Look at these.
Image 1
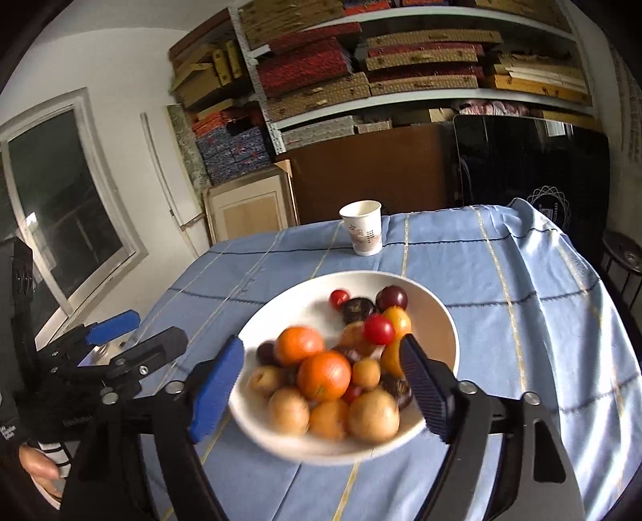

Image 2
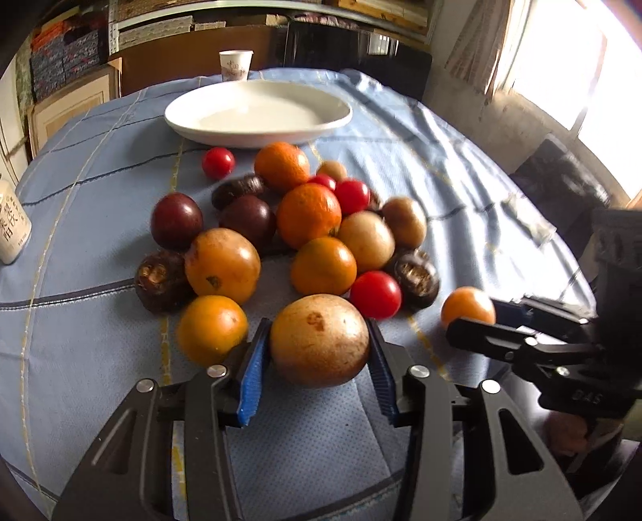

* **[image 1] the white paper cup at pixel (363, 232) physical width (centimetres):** 6.2
